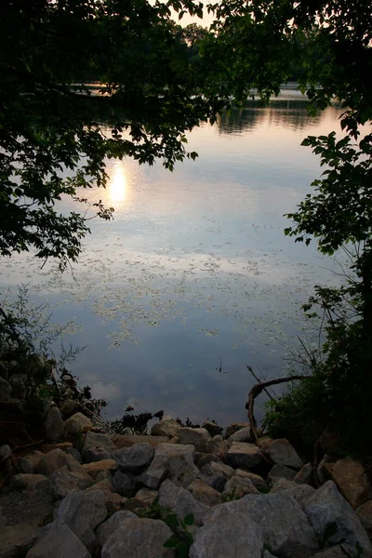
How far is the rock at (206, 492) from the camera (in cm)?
483.2
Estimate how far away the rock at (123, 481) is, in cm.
540.2
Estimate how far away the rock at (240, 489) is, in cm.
489.1
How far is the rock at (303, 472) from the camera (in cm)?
564.5
